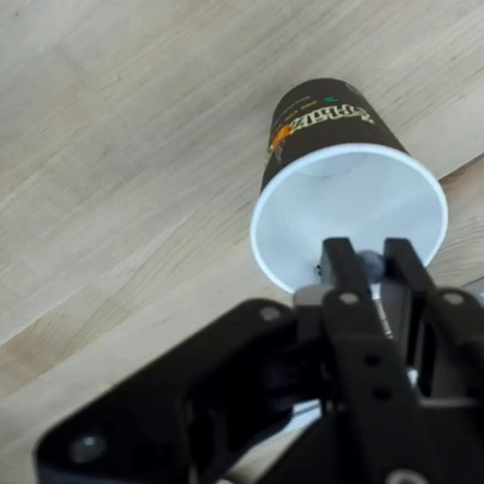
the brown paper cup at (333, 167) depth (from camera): 33.0 centimetres
